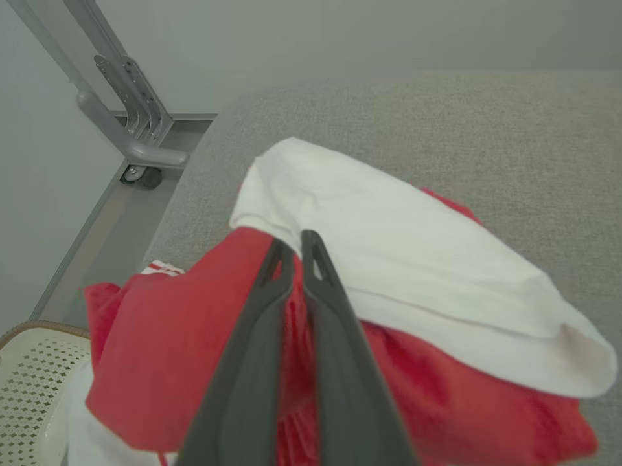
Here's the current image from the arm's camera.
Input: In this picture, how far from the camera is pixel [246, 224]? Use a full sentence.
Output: Along the camera's viewing axis, pixel [246, 224] is 14.3 centimetres out.
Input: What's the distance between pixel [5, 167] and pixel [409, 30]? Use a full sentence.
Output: The real-world distance between pixel [5, 167] and pixel [409, 30] is approximately 61.9 centimetres.
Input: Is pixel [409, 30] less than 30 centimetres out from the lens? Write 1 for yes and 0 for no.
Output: 0
